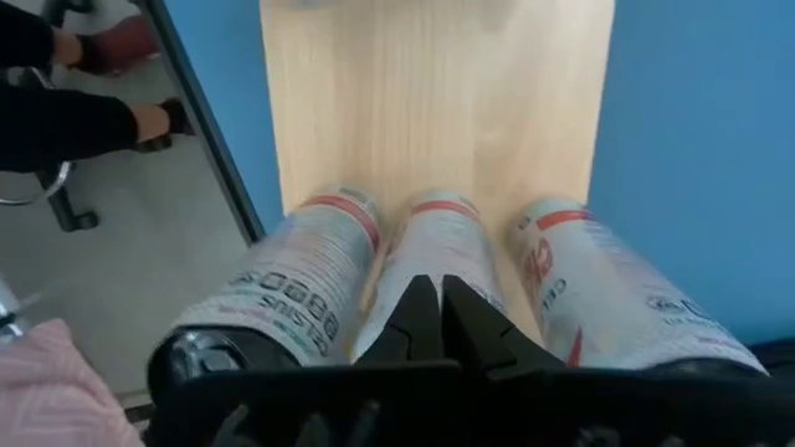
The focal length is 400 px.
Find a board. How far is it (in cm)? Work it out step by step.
Position in the image: (437, 92)
Opposite edges: (280, 170), (589, 170)
Size in pixels = 589 - 280 = 309 px
True size ≈ 18.9 cm
Depth = focal length * true size / size in pixels = 400 * 18.9 / 309 = 24.5 cm
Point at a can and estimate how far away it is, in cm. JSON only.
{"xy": [619, 320], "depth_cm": 14.7}
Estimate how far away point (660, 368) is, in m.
0.123
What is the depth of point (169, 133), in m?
1.051
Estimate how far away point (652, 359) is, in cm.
12.7
